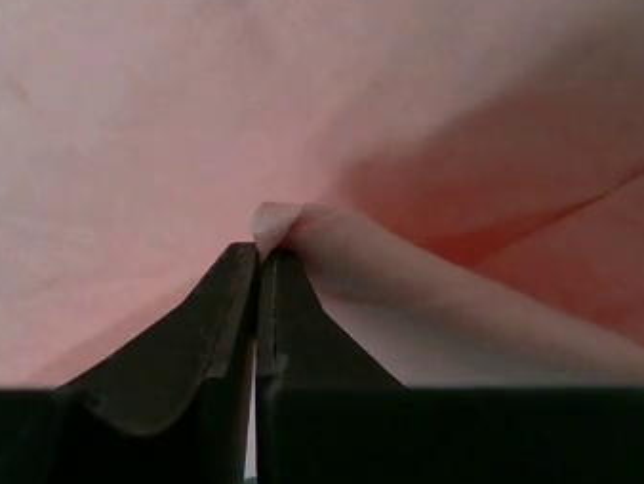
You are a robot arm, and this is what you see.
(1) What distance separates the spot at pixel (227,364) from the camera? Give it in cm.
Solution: It's about 8.8 cm away.
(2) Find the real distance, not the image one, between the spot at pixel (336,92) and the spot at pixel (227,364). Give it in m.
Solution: Looks like 0.089 m.
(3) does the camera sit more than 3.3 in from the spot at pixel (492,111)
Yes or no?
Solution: Yes.
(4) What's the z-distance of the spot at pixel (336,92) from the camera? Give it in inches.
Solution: About 6.4 in.
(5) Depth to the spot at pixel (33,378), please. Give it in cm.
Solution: The spot at pixel (33,378) sits about 29.8 cm away.
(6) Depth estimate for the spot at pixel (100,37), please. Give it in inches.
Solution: I'd estimate 6.9 in.
